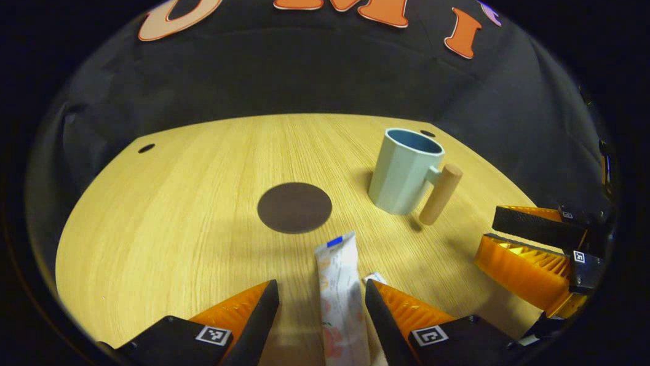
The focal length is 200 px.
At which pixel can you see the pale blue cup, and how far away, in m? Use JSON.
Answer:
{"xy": [404, 170], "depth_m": 0.194}

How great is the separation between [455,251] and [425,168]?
130 millimetres

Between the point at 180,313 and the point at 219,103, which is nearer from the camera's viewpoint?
the point at 180,313

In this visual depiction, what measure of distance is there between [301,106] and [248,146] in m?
0.225

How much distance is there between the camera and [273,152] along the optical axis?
0.323 metres

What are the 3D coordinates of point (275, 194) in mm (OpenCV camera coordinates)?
(-61, 15, 239)

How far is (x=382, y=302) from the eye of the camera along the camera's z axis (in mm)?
98

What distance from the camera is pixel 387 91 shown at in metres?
0.480

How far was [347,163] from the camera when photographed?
0.323 m

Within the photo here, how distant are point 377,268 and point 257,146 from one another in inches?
11.48

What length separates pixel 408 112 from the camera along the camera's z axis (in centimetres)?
56.4

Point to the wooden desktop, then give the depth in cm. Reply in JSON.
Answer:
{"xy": [186, 210], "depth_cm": 19.7}

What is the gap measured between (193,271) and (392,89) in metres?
0.610

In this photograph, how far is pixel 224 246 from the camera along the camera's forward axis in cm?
17.3

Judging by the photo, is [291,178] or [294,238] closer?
[294,238]

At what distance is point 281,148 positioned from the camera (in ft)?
1.106

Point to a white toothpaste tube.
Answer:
(340, 306)

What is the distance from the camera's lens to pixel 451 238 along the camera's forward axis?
0.700ft

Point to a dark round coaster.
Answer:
(294, 206)

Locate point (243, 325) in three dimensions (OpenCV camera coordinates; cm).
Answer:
(-4.2, 8.1, 6.8)

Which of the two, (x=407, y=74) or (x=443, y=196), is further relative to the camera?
(x=407, y=74)
